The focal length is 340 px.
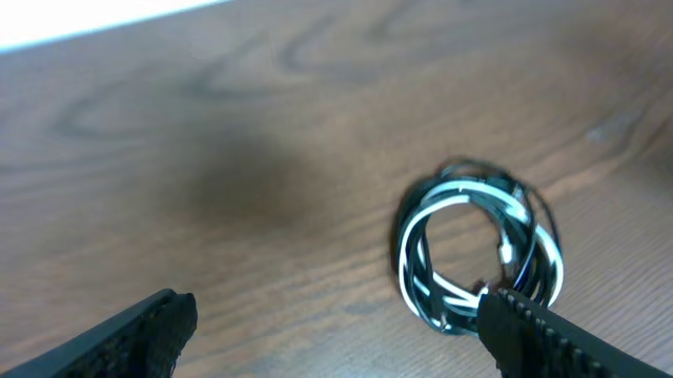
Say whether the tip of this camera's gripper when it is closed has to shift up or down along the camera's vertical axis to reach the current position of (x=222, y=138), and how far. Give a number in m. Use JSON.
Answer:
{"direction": "up", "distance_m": 0.079}

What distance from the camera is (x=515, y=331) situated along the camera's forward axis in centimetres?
8.7

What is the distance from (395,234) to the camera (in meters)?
0.290

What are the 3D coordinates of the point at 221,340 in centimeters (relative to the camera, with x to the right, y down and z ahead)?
(-8.5, 10.9, 24.5)

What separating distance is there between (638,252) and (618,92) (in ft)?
0.623

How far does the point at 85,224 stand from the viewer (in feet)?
0.857

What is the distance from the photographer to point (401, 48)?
36.8 cm

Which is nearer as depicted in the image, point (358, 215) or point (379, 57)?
point (358, 215)

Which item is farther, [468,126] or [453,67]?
[453,67]

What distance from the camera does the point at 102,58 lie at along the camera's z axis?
1.033ft

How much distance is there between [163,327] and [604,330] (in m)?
0.345

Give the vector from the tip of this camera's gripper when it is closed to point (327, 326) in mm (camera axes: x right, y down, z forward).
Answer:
(-8, 70, 163)

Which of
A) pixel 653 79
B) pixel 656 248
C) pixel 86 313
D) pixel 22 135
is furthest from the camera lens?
pixel 653 79

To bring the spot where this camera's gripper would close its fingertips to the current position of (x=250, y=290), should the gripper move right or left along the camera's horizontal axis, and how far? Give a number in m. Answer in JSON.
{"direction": "left", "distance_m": 0.066}

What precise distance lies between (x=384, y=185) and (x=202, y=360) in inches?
7.76

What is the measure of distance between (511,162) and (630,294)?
0.154 metres

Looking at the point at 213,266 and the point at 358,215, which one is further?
the point at 358,215

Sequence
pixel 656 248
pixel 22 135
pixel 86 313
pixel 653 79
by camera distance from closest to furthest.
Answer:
pixel 86 313, pixel 22 135, pixel 656 248, pixel 653 79

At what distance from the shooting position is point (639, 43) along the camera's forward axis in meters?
0.425

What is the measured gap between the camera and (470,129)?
1.123 ft

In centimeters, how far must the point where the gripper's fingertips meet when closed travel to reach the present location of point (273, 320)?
17.8

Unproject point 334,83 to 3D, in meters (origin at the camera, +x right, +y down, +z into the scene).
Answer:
(-0.004, -0.106, 0.341)

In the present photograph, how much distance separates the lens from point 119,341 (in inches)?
2.82

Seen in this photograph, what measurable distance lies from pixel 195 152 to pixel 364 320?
0.651 ft

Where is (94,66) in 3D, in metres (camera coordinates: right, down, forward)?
(-0.225, -0.113, 0.311)

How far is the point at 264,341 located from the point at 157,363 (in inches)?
6.85

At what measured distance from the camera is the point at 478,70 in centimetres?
37.2
